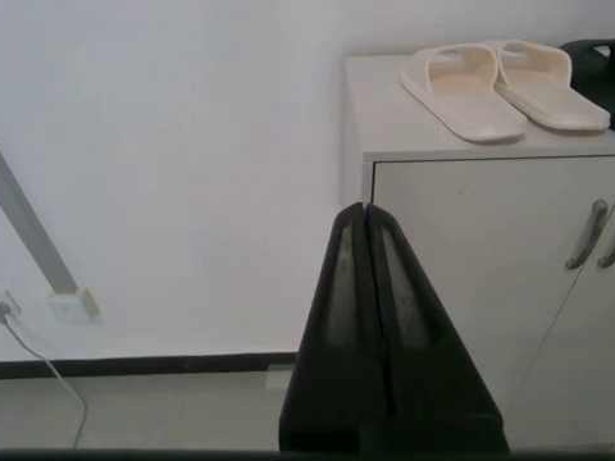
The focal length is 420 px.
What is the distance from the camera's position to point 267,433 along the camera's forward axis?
3.307ft

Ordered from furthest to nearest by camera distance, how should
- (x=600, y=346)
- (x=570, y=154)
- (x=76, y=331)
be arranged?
(x=76, y=331), (x=600, y=346), (x=570, y=154)

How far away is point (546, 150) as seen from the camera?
1.312 ft

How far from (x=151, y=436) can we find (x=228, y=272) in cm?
46.6

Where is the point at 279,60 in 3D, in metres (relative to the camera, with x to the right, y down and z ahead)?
(-0.043, -0.263, 0.653)

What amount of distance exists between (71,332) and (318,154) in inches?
29.93

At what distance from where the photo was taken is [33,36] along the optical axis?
2.060ft

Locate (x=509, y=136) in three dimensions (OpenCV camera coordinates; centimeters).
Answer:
(19.2, -9.0, 39.0)

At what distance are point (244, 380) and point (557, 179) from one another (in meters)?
0.93

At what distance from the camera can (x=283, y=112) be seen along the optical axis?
27.44 inches

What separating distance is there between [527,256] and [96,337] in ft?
3.23

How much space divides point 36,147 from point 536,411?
995mm

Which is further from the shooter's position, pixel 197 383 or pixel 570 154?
pixel 197 383

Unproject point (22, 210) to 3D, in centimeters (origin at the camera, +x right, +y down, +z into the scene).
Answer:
(-52.9, -3.7, 79.7)

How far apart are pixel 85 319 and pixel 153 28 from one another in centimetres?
66.5

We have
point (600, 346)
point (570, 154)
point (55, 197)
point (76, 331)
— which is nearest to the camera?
point (570, 154)

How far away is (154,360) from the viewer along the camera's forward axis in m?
1.09

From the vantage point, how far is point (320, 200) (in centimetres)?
80.1

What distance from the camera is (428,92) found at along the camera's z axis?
1.517 feet

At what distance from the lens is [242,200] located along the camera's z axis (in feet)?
2.63

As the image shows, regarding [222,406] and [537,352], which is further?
[222,406]

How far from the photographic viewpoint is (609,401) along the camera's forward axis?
70.6 cm

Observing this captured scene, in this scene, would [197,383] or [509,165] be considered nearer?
[509,165]
